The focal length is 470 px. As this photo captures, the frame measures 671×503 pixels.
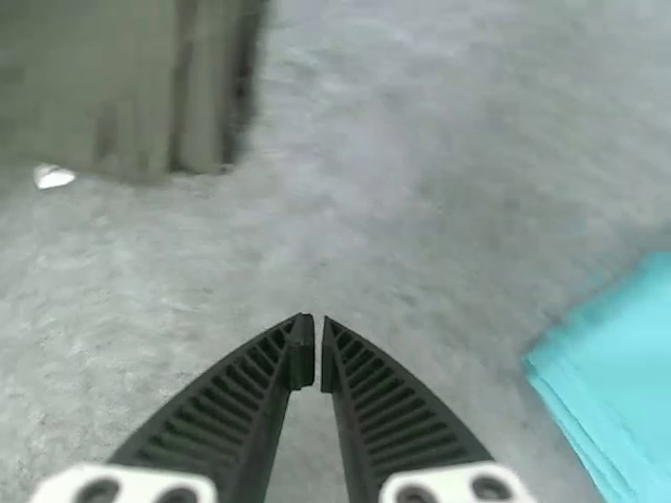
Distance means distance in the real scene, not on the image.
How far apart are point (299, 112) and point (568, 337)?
0.187 metres

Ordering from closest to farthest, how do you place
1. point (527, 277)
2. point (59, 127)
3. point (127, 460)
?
point (127, 460), point (59, 127), point (527, 277)

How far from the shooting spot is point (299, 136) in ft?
0.795

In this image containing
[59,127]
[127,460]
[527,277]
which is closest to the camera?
[127,460]

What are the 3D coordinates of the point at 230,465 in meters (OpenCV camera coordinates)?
(-0.020, 0.036, 0.080)

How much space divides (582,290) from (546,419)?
0.251 feet

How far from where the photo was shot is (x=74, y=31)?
22.6 centimetres

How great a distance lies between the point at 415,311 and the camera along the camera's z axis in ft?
0.842

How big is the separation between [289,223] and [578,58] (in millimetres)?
180

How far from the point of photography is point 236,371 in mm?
106

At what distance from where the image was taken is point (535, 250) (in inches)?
10.32

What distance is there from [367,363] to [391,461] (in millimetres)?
30

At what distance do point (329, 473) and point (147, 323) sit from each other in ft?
0.410

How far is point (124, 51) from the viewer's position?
0.754ft

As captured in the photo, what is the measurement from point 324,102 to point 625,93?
0.167m

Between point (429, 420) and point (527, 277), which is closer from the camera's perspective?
point (429, 420)

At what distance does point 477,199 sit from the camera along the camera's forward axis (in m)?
0.256

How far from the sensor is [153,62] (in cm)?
23.1

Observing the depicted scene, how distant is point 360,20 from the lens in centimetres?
24.2

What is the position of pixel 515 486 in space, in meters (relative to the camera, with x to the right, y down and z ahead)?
(0.026, 0.036, 0.073)

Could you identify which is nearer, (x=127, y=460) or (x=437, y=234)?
(x=127, y=460)

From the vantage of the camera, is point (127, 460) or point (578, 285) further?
point (578, 285)

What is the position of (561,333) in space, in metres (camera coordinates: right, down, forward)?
(0.119, 0.045, 0.262)
